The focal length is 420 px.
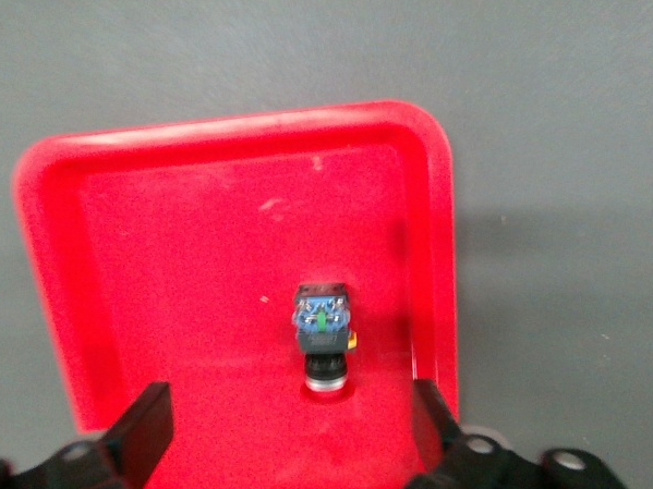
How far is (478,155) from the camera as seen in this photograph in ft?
0.89

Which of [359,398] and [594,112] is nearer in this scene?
[594,112]

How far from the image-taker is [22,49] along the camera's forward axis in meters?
0.26

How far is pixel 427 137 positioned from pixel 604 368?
218 millimetres

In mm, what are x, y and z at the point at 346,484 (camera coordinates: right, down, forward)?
(16, 190, 330)

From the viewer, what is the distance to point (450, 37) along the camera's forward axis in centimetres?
25.6

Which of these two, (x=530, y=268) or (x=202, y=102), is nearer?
(x=202, y=102)

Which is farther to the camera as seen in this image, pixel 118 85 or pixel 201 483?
pixel 201 483

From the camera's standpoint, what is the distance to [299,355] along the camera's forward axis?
30.5 cm

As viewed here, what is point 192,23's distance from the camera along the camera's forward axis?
25.5cm

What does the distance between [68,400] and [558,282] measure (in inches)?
14.65

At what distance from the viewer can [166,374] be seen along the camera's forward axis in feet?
1.01

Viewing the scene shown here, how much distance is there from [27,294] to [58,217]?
76mm

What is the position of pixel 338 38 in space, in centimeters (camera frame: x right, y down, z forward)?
(0.7, -12.5, 25.6)

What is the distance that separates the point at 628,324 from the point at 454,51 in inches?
8.79

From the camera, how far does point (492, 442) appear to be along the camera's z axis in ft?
0.35

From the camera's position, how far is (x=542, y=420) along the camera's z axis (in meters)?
0.32

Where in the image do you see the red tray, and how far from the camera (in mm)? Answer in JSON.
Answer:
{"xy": [57, 202], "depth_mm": 265}
